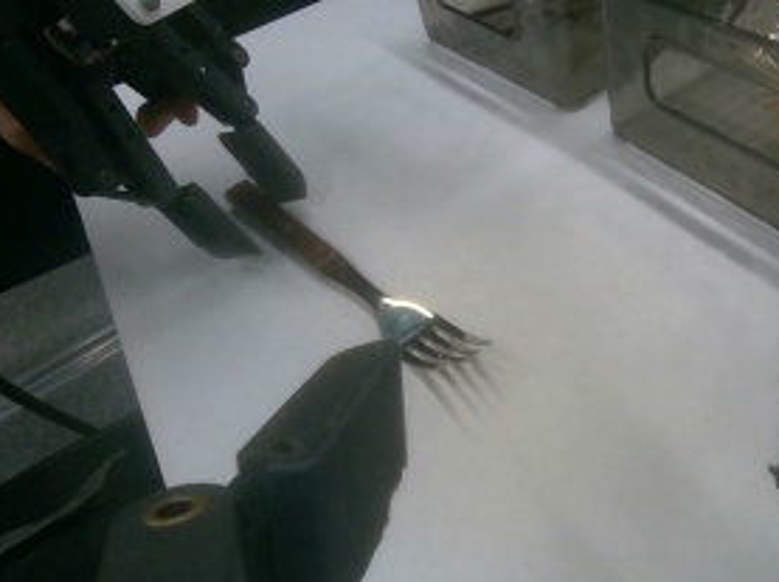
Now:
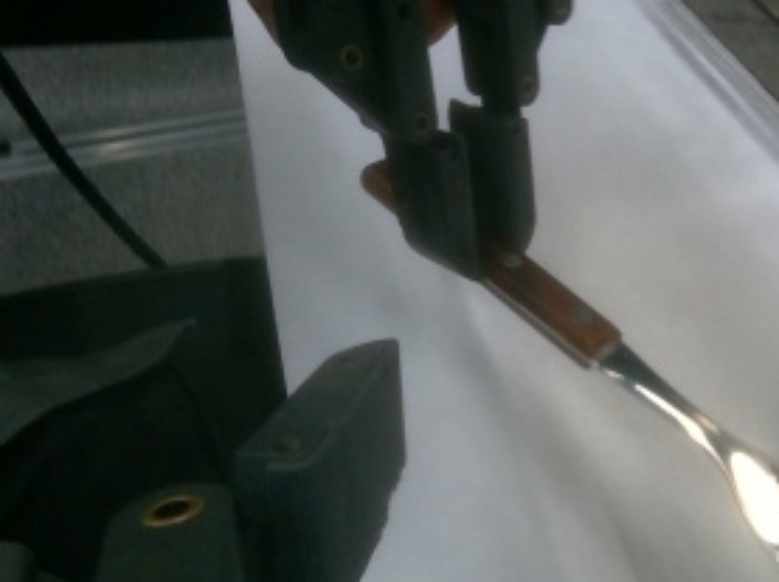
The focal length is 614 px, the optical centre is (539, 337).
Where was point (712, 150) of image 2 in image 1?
[481, 148]
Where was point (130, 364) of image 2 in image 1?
[73, 503]
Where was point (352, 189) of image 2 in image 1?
[190, 289]
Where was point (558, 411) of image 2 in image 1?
hidden
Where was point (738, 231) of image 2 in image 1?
[508, 202]
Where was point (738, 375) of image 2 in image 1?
[519, 310]
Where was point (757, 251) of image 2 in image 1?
[526, 211]
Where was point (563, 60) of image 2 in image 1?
[350, 126]
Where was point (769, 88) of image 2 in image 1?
[519, 82]
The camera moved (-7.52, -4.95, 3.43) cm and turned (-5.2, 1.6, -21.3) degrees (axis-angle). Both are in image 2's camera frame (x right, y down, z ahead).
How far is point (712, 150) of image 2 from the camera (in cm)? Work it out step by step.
In image 1: (481, 148)
Lens distortion: small
With the camera's turn undone = (481, 148) rotated by (5.2, -1.6, 21.3) degrees = (548, 74)
Shift in x = 548 - 712 = -164 px
Pixels from centre = 548 - 539 = 9 px
Depth = (focal length · move right - pixels from centre · move ahead) / shift = (614 · (-7.52) - 9 · 3.43) / (-164) = (-4617.28 - 30.87) / (-164) = -4648.15 / (-164) = 28.3 cm
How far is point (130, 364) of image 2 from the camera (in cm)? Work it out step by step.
In image 1: (73, 503)
Lens distortion: small
With the camera's turn undone = (73, 503) rotated by (5.2, -1.6, 21.3) degrees = (30, 264)
Shift in x = 30 - 130 = -100 px
Pixels from centre = 30 - 539 = -509 px
Depth = (focal length · move right - pixels from centre · move ahead) / shift = (614 · (-7.52) - (-509) · 3.43) / (-100) = (-4617.28 - (-1745.87)) / (-100) = -2871.41 / (-100) = 28.7 cm
